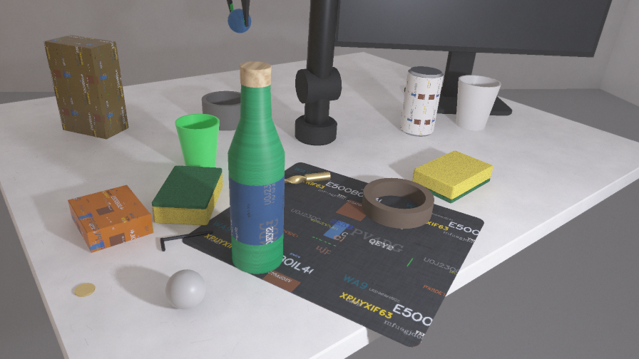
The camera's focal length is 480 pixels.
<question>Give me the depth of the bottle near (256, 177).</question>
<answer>About 19.0 inches.</answer>
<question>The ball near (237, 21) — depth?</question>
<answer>About 47.0 inches.</answer>
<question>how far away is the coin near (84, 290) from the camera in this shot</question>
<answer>About 19.8 inches.</answer>
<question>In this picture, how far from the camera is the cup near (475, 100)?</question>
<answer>About 36.7 inches.</answer>
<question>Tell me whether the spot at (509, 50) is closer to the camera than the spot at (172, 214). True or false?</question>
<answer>False.</answer>
